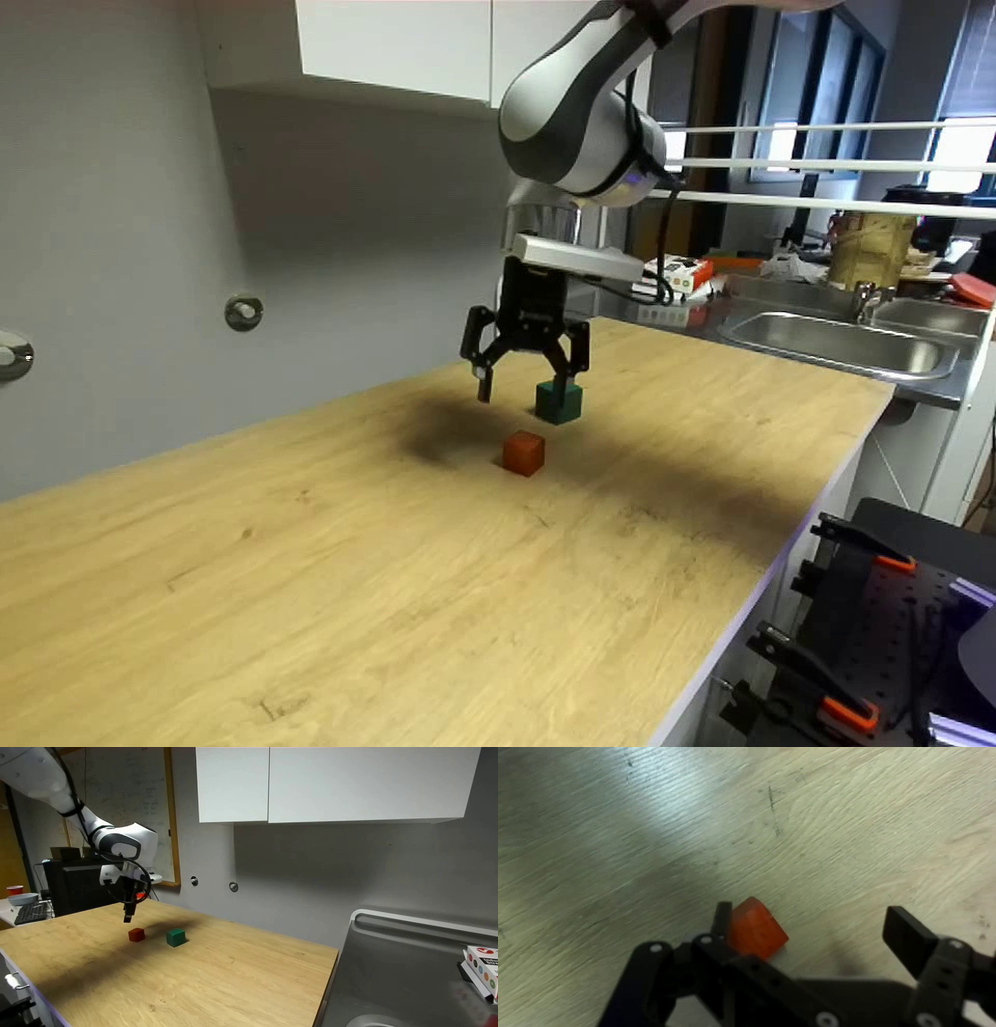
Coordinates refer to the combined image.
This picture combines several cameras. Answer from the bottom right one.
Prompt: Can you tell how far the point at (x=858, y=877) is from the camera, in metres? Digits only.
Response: 0.283

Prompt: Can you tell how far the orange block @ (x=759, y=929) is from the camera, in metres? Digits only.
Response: 0.210

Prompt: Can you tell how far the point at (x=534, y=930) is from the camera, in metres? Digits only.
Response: 0.228

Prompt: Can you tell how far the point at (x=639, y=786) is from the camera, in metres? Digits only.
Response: 0.234

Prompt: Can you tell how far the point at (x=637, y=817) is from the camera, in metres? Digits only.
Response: 0.236

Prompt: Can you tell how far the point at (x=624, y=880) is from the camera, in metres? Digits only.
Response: 0.238

